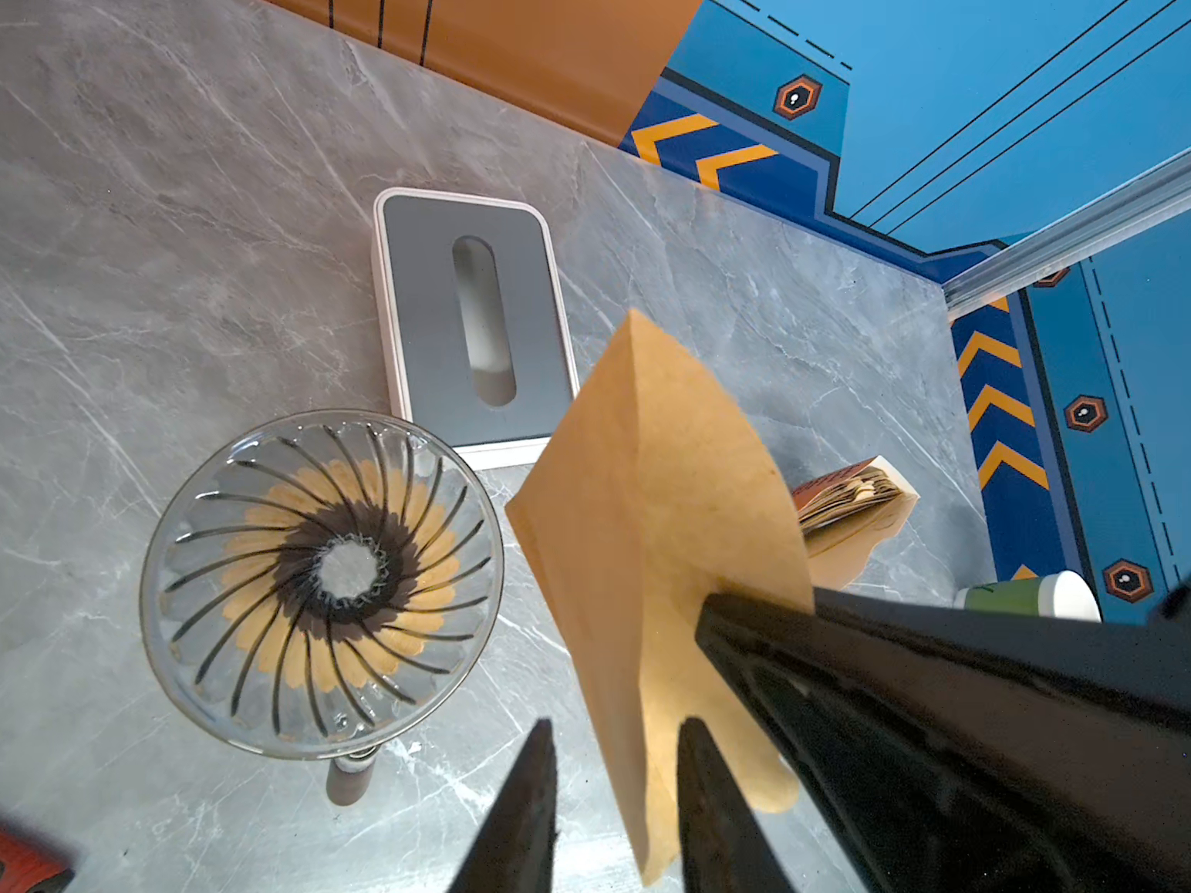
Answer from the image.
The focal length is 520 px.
**Question:** Quick one: is the white slotted-lid box @ (471, 321) under 9 cm wide? (yes/no)
**Answer:** No.

**Question:** Work out how long the white slotted-lid box @ (471, 321) is. [centimetres] Tell me briefly.
**Answer:** Roughly 18.8 cm.

**Question:** What's the distance to the grey marble table @ (99, 240) from the camera position in centimetres? Tell me briefly.
**Answer:** I'd estimate 32.2 cm.

**Question:** So how far is the grey marble table @ (99, 240) from the white slotted-lid box @ (471, 321) in centimetres? Tell me briefly.
**Answer:** Just about 22.6 cm.

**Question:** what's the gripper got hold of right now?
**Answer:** a brown paper coffee filter

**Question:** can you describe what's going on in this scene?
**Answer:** a gripper is holding a brown paper cone filter above a grey marble-patterned surface, next to a clear ribbed dripper. a white box with a grey slotted lid sits behind, with an open pack of brown papers and a green and white cup off to the right. blue and orange panels with yellow chevrons line the back and side.

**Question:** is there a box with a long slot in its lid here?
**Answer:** yes, there's a white box with a grey slotted lid on the table.

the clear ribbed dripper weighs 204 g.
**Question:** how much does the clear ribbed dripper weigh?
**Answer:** 204 g

